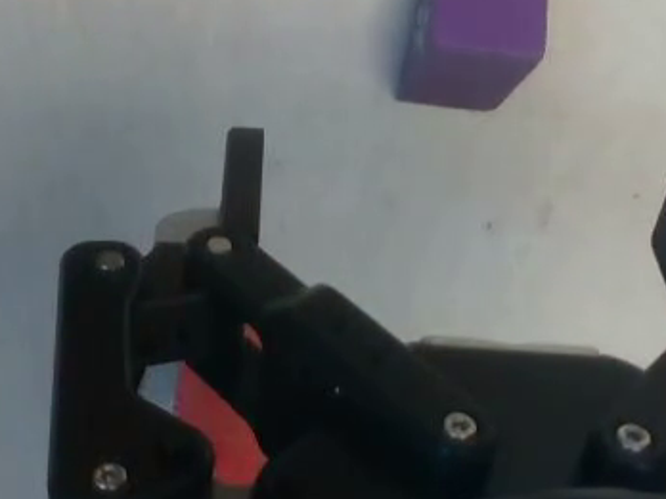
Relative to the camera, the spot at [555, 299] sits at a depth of 0.38 m.
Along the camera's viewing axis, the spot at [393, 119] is 0.34 m out.
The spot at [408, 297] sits 0.37 m from the camera.
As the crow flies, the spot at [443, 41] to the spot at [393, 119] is 0.05 m.
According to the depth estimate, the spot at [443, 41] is 0.29 m from the camera.
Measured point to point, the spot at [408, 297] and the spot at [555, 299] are 0.05 m apart.
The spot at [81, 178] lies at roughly 0.34 m from the camera.
